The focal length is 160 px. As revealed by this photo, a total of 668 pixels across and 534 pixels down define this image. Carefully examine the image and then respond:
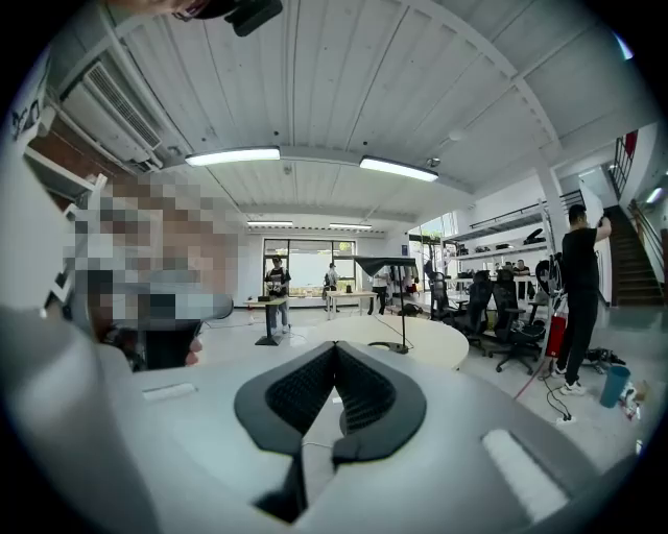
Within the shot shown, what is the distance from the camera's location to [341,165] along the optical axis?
197.2 centimetres

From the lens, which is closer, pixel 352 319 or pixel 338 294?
pixel 352 319

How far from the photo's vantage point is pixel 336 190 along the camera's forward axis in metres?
2.641

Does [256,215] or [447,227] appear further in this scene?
[447,227]

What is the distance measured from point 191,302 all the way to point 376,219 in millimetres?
3760

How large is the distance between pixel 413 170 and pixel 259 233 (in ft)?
13.775

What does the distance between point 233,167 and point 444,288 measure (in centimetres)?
346.6

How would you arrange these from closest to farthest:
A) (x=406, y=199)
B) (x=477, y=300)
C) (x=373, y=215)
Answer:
(x=477, y=300)
(x=406, y=199)
(x=373, y=215)

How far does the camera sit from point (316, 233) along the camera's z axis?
4526mm

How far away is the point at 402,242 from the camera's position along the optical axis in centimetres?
485.8

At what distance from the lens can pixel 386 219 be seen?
3.529 metres

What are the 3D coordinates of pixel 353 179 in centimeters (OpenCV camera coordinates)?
(25.0, -138.4, 232.8)

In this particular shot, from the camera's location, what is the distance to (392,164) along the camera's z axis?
149.8cm

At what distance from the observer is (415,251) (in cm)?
481.6

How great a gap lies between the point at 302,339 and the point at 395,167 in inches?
104.00

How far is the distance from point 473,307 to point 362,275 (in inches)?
122.00

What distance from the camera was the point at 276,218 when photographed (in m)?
3.777

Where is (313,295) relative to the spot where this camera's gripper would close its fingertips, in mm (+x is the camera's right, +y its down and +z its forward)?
(-687, 797, 4388)

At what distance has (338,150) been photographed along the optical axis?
166.5 centimetres

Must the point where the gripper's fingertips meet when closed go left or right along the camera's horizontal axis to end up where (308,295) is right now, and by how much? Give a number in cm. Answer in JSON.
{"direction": "left", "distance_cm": 83.7}

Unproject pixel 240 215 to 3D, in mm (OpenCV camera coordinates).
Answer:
(-2055, -1084, 2954)

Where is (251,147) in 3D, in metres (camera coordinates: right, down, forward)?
(-0.828, -1.140, 1.188)

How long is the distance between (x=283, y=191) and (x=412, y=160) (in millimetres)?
2143

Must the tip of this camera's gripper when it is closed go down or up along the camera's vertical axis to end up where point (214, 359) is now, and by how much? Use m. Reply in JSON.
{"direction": "down", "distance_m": 1.085}

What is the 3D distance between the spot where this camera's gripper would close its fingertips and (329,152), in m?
2.075

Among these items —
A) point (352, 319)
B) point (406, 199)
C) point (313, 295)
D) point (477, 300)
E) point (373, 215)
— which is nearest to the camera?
point (352, 319)

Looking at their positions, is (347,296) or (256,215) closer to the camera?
(347,296)
